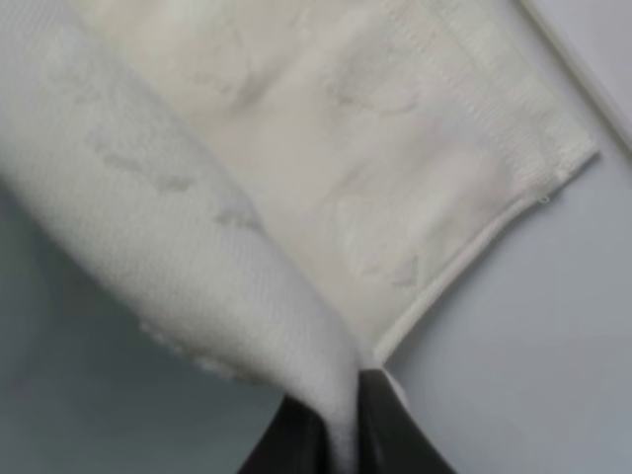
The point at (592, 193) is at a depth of 22.7 centimetres.
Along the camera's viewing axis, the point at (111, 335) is 21.0 centimetres out.
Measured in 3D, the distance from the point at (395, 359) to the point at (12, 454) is 13.7 centimetres.
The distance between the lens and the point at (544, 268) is 22.8 centimetres.
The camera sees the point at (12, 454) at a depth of 20.7 centimetres.
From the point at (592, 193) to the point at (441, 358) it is 8.4 centimetres.
